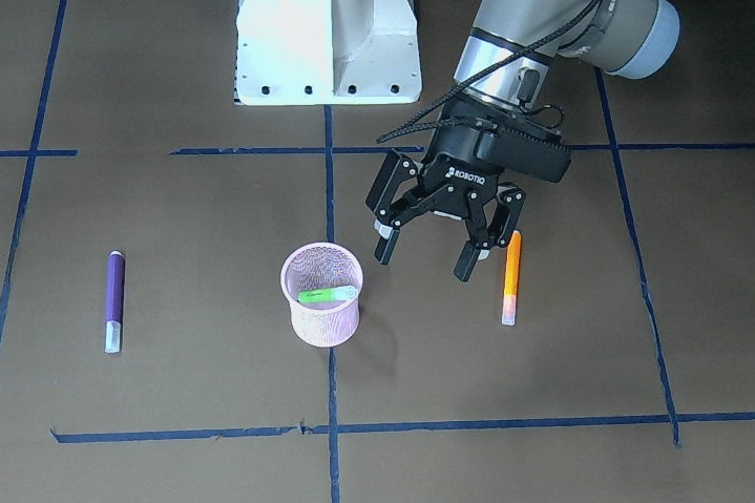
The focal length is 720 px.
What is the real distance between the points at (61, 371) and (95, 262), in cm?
14.8
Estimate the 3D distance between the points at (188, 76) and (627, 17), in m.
0.64
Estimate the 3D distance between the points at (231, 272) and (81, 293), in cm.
18.2
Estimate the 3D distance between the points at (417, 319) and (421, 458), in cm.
17.4
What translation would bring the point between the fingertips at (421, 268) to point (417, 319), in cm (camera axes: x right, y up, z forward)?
0.4, -4.5, 17.7
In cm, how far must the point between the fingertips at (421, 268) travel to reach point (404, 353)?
18.6
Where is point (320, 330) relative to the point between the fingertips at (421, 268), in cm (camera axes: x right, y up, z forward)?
-11.1, -5.9, 13.7
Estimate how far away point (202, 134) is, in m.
1.00
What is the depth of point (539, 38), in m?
0.59
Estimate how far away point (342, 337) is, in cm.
87.8
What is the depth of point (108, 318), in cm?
87.3
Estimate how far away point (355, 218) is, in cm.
95.0
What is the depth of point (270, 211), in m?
0.95
